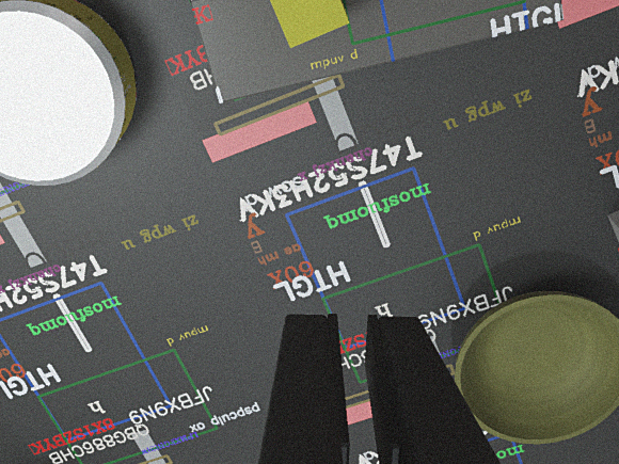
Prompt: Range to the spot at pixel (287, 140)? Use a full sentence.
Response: Relative to the camera, the spot at pixel (287, 140) sits at a depth of 40.0 cm.

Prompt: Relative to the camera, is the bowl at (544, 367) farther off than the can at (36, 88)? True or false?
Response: True.

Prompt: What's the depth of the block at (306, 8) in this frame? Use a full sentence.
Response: Judging by eye, the block at (306, 8) is 29.2 cm from the camera.

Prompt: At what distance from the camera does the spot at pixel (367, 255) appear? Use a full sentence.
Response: The spot at pixel (367, 255) sits 42.6 cm from the camera.

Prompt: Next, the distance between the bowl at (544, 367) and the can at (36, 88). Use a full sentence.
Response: The distance from the bowl at (544, 367) to the can at (36, 88) is 30.3 cm.

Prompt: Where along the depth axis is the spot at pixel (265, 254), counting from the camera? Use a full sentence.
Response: Judging by eye, the spot at pixel (265, 254) is 42.6 cm from the camera.

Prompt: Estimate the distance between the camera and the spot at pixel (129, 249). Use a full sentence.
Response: The distance from the camera to the spot at pixel (129, 249) is 42.4 cm.

